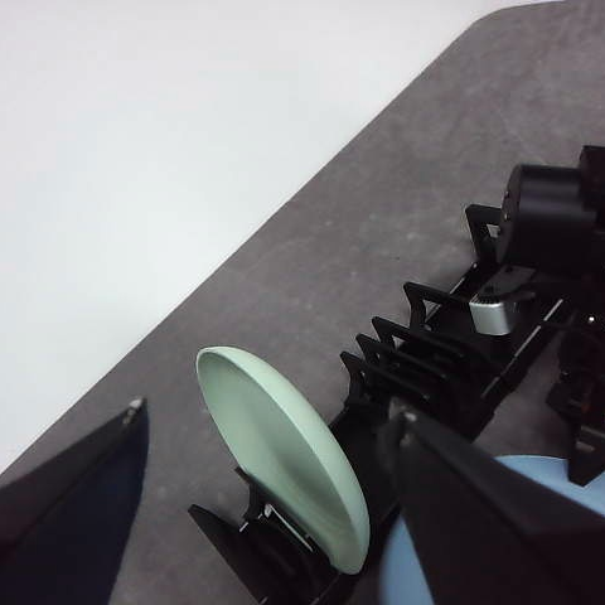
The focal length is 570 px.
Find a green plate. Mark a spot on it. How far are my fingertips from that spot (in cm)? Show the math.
Where the fingertips would meet: at (267, 418), depth ≈ 13.3 cm
Green plate: at (281, 444), depth ≈ 49.3 cm
Forward = object depth - fingertip depth = 49.3 - 13.3 = 36.0 cm
Right of the fingertips ≈ 1.2 cm
Down from the fingertips ≈ 9.5 cm
Total distance = sqrt(forward^2 + right^2 + down^2) = sqrt(36.0^2 + 1.2^2 + 9.5^2) = 37.3 cm
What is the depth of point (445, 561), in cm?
10.3
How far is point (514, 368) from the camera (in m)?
0.50
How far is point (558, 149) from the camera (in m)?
0.69
